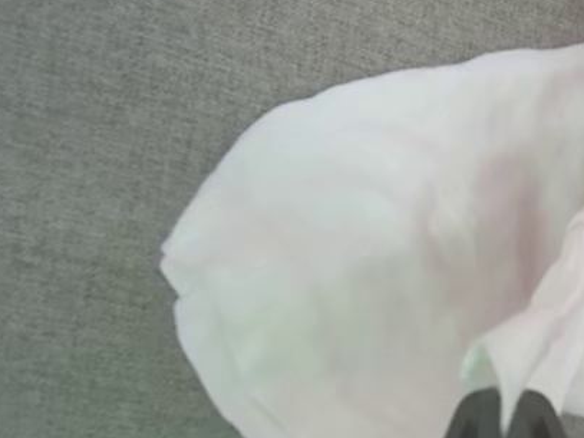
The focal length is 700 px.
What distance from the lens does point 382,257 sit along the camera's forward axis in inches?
6.14

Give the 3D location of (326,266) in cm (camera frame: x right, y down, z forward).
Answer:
(0.7, 1.0, 15.6)

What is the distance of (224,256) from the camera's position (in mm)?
156

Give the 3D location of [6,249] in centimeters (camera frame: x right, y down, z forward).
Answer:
(-5.5, 0.7, 16.3)

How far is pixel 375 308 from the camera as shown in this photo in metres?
0.16

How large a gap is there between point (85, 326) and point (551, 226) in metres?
0.10

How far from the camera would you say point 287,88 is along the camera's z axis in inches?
6.62

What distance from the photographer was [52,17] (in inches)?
6.57

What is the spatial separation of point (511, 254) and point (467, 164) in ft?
0.08

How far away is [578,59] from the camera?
0.548 feet

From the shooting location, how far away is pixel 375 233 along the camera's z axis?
0.513 feet

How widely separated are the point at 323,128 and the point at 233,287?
3.9cm

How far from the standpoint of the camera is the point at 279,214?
6.18 inches

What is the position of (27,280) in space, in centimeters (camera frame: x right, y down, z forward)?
(-5.1, 1.4, 16.3)

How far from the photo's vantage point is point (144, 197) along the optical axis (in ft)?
0.54

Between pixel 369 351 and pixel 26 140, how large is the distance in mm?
80

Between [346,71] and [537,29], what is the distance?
4.9cm
